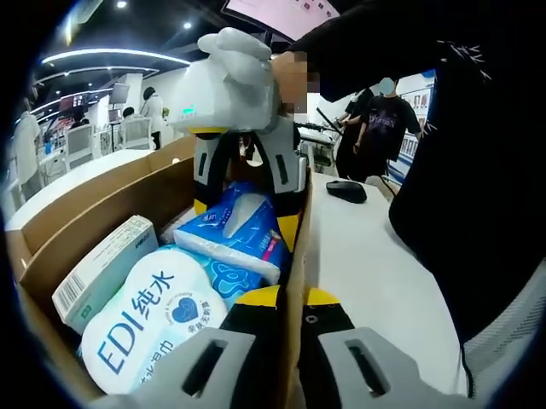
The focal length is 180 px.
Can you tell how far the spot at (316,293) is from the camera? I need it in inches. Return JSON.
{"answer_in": 3.7}
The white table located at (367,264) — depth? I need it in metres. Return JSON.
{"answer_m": 0.208}
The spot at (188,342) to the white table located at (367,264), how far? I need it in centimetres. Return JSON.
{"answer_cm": 21.9}
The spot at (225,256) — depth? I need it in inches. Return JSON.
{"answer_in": 4.8}
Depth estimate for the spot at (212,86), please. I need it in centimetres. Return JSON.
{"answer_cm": 7.9}
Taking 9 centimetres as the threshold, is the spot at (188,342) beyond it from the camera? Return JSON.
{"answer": false}
